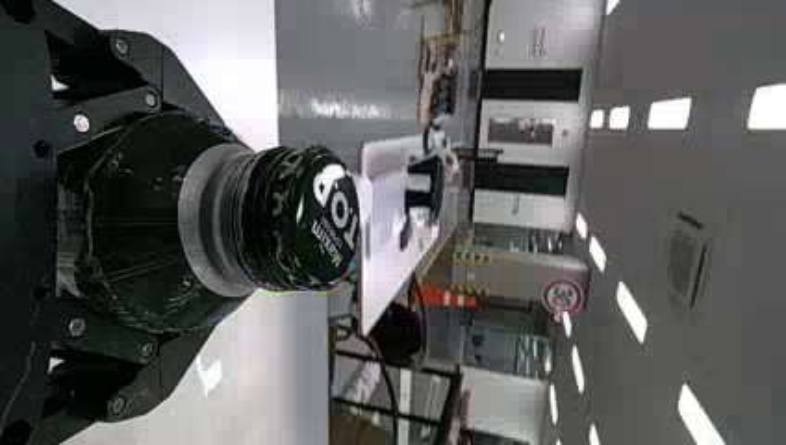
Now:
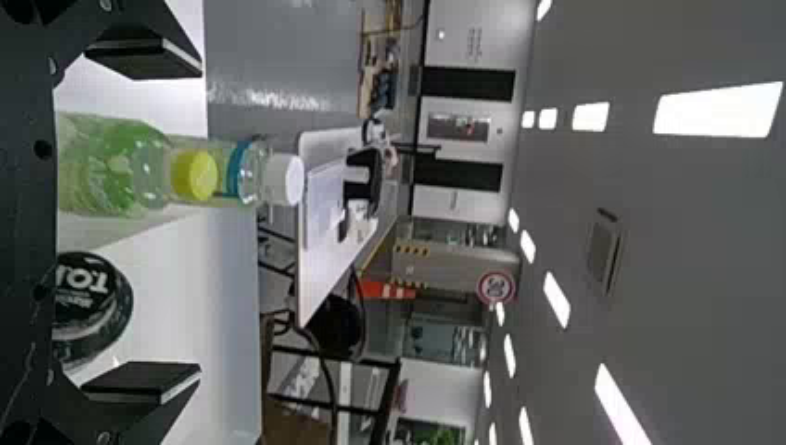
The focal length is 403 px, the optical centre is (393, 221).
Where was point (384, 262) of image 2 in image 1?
[444, 269]
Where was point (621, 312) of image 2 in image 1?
[709, 328]
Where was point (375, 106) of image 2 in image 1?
[435, 112]
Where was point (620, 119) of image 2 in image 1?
[703, 115]
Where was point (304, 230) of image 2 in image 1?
[367, 238]
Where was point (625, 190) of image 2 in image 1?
[712, 192]
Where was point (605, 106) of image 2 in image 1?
[686, 102]
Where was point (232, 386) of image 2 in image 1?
[301, 394]
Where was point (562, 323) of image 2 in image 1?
[638, 336]
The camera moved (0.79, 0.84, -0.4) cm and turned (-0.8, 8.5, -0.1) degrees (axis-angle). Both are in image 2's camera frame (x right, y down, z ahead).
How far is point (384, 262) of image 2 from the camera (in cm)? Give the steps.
Match in image 1: (444, 269)
Lens distortion: small
Without the rotation = (444, 269) rotated by (0.8, -8.5, 0.1) degrees = (384, 263)
Disparity in y = 263 - 262 = 1 px, too small to triangulate
Estimated depth ≈ 837.3 cm
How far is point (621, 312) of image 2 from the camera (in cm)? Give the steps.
Match in image 1: (709, 328)
Lens distortion: small
Without the rotation = (709, 328) rotated by (0.8, -8.5, 0.1) degrees = (621, 313)
Disparity in y = 313 - 312 = 1 px, too small to triangulate
Estimated depth ≈ 358.8 cm
